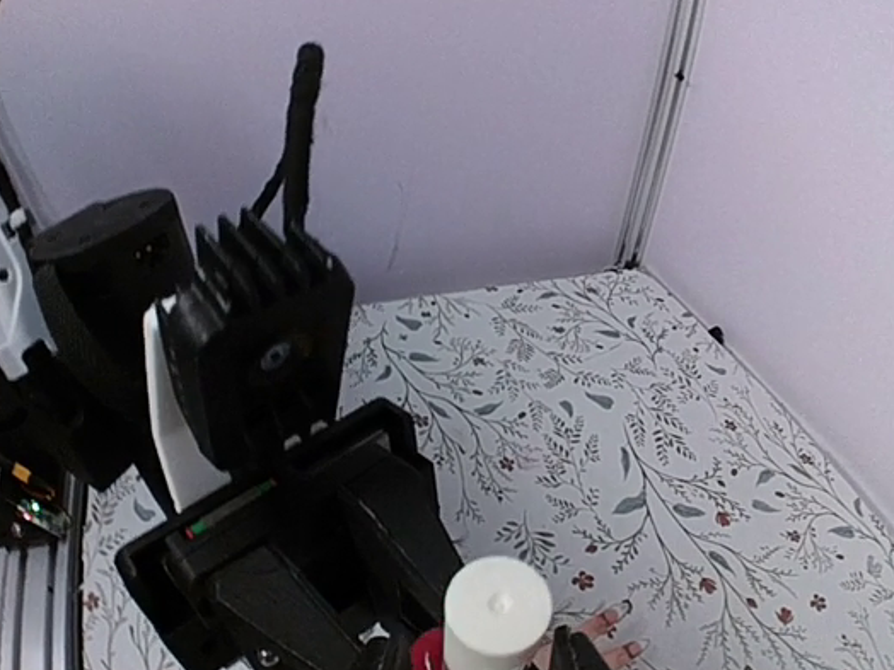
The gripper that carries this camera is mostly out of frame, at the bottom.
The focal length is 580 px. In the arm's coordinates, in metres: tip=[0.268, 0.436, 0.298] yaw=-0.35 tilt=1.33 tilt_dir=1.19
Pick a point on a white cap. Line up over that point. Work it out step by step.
White cap: pixel (497, 604)
Spot straight below the gripper: (475, 658)
Gap right in the picture ≈ 0.001 m
Gap up in the picture ≈ -0.002 m
Picture right, in the arm's axes = (cos(yaw), sin(yaw)) = (cos(-0.35), sin(-0.35)) = (0.939, -0.343)
Picture up, in the arm's axes = (-sin(yaw), cos(yaw)) = (0.343, 0.939)
Move = gap right × picture right + gap up × picture up = 0.001 × (0.939, -0.343) + (-0.002) × (0.343, 0.939) = (0.000, -0.002) m
New position = tip + move = (0.268, 0.436) + (0.000, -0.002) = (0.268, 0.434) m
Distance to move = √(0.000² + (-0.002)²) = 0.002 m
Lined up already (within 0.02 m)? 0.002 < 0.02, so yes
